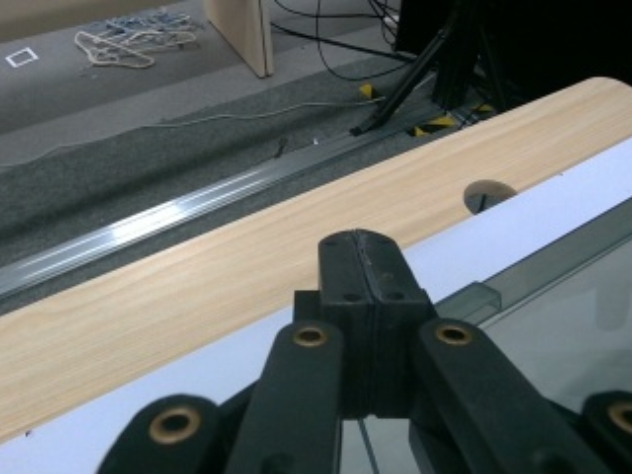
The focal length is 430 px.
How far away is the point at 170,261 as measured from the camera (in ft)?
1.044

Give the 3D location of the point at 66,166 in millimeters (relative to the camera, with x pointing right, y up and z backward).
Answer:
(-774, 217, -1329)

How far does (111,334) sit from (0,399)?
6.9 cm

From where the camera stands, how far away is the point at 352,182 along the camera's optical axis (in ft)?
1.206

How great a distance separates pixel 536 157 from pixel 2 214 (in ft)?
4.499

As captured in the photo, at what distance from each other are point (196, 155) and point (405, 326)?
136.4 centimetres

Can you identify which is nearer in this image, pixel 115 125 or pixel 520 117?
pixel 520 117

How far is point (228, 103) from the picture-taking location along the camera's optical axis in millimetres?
1511

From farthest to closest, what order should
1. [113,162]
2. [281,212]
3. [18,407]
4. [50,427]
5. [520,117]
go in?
[113,162], [520,117], [281,212], [18,407], [50,427]

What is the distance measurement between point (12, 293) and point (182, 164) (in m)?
0.566

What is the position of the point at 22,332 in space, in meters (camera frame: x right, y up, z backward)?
(-0.195, -0.064, -0.284)

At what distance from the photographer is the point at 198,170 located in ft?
4.319

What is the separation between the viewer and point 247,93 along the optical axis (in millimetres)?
1543

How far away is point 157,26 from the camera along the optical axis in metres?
1.807

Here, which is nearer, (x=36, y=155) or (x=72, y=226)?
(x=72, y=226)

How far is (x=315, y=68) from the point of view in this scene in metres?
1.646

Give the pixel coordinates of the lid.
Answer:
(611,287)

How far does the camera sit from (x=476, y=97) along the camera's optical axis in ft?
4.664
